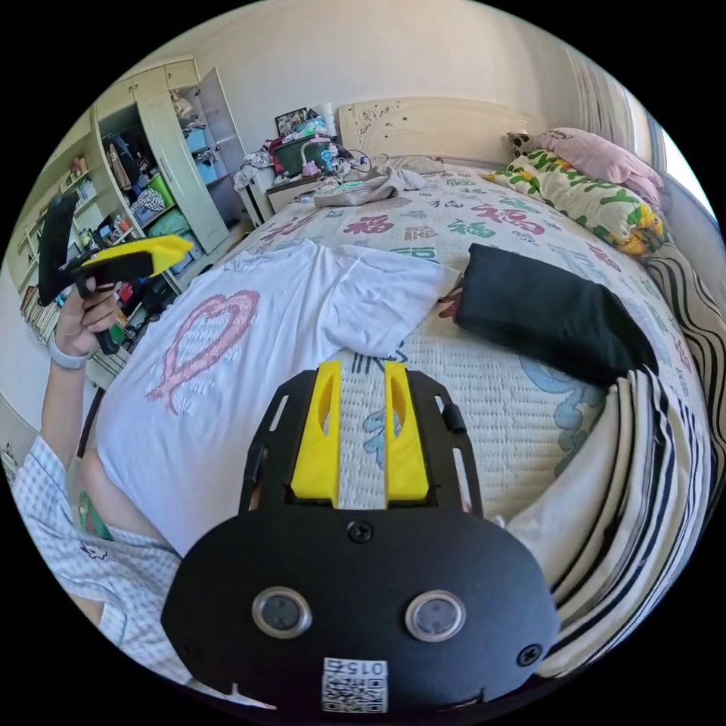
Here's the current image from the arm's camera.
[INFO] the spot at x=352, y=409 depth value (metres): 0.20
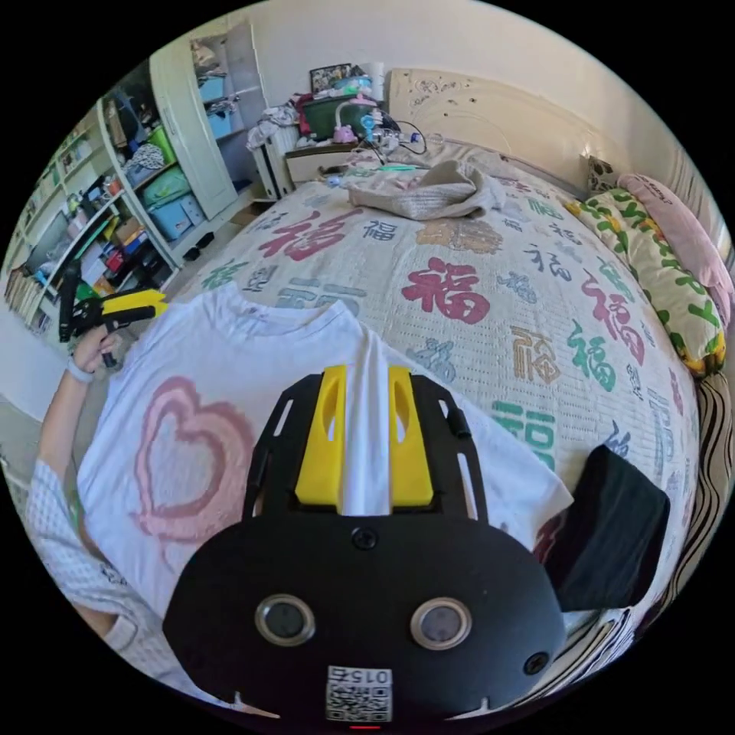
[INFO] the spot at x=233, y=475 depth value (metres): 0.17
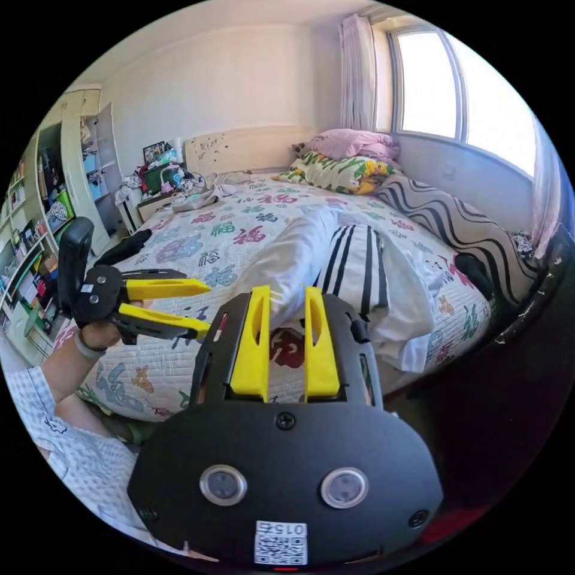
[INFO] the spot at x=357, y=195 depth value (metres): 0.86
